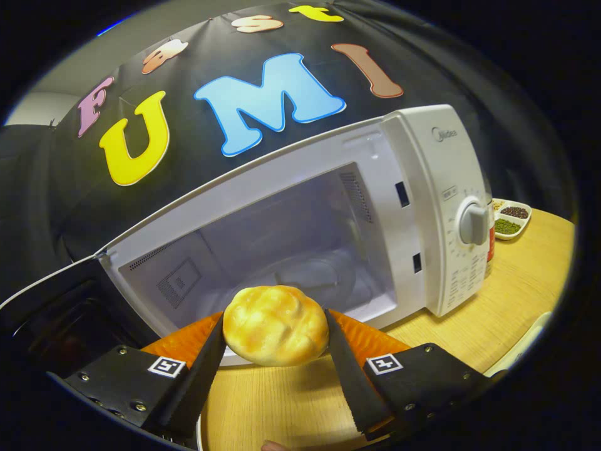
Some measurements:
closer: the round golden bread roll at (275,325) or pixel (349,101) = round golden bread roll at (275,325)
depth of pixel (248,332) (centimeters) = 10
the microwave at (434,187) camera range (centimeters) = 13
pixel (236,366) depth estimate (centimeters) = 22
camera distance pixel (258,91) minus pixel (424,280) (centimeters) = 25
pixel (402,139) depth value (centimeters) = 13
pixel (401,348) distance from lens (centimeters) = 8
